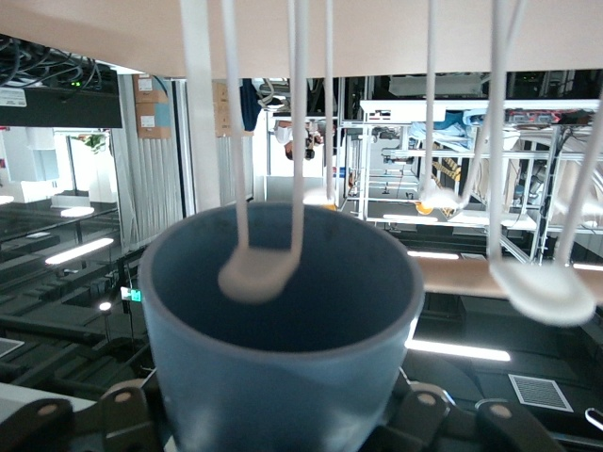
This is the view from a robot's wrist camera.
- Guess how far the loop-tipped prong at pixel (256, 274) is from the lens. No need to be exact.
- ~13 cm
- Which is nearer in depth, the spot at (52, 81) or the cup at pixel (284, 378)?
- the cup at pixel (284, 378)
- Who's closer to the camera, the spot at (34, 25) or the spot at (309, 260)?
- the spot at (309, 260)
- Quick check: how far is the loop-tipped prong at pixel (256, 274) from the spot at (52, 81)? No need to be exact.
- ~72 cm
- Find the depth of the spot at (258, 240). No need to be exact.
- ~14 cm
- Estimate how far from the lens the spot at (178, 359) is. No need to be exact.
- ~8 cm
